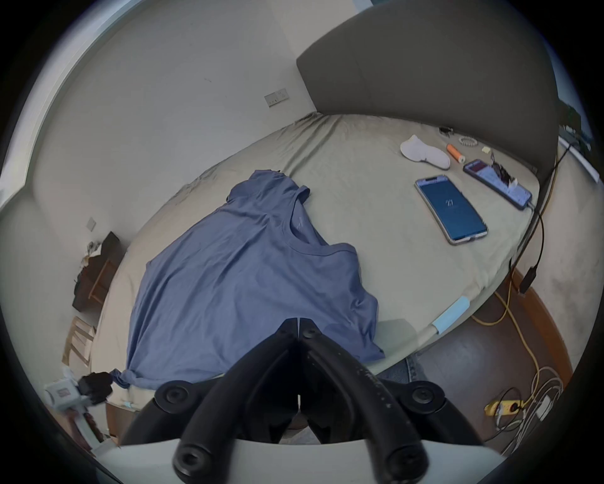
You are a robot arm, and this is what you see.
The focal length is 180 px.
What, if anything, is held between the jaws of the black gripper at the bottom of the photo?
Nothing visible.

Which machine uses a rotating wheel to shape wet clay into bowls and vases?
A potter's wheel.

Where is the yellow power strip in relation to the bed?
The yellow power strip is on the floor next to the bed.

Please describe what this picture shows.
A wide-angle view from above a black gripper shows a bed with a blue garment spread out on it, along with phones and small items near a dark grey headboard.

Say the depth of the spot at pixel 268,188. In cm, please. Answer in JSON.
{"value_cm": 45.6}

